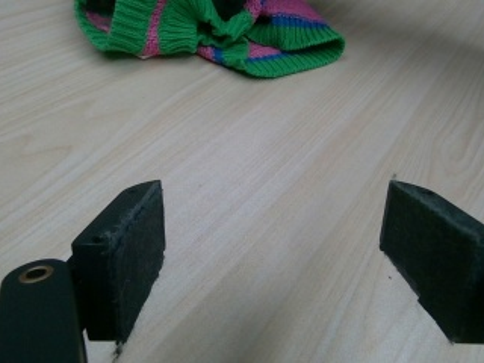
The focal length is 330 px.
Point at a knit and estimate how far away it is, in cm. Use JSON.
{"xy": [274, 41], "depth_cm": 24.0}
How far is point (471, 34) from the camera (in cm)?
30.6
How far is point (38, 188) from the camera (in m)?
0.156
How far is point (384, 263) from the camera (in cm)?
15.5
